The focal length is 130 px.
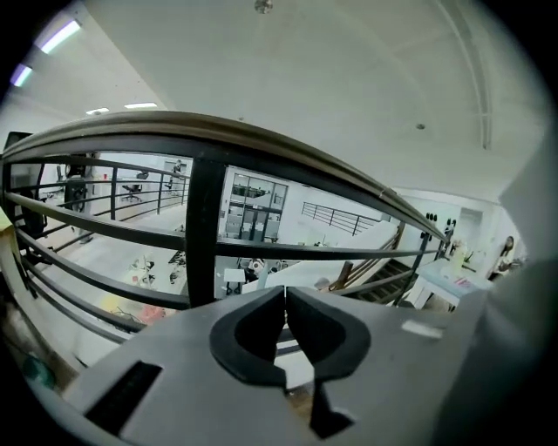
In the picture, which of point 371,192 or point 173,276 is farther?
point 173,276

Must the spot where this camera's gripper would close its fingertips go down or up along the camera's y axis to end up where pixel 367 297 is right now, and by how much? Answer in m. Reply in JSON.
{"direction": "down", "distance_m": 1.859}

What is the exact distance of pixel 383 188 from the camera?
0.34 meters

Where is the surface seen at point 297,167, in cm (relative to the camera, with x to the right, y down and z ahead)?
(3.1, -10.6, 24.3)

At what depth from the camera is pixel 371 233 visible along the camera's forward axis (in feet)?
9.59

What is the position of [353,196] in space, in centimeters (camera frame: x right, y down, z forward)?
(18.7, -6.7, 31.5)

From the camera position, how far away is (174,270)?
3.09 metres

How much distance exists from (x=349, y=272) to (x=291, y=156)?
3022mm

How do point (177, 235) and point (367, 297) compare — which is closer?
point (177, 235)

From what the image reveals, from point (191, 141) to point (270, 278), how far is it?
2142mm

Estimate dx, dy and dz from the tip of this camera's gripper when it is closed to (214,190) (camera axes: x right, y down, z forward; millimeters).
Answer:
(-126, -110, 103)

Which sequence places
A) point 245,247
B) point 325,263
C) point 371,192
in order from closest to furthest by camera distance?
point 245,247 < point 371,192 < point 325,263

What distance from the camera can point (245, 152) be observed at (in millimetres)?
207

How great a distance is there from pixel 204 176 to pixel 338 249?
1.269 ft

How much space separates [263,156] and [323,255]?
11.11 inches

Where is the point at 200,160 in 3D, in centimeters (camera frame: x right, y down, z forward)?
(-13.8, -10.5, 19.2)

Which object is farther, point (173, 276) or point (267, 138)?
point (173, 276)

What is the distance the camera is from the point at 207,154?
19.0 cm

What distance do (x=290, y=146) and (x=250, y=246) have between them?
0.21 m

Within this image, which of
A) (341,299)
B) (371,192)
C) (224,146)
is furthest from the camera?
(371,192)

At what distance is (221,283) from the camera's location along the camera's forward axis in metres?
4.34

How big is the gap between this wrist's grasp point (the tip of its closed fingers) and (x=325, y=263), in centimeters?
264.5

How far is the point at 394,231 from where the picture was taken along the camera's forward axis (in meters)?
3.20

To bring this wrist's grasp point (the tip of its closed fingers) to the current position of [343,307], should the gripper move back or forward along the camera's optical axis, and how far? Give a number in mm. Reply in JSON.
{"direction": "back", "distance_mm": 46}

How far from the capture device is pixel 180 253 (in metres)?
3.50

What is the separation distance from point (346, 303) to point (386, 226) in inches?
167.06

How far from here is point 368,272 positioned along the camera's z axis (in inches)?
119.40
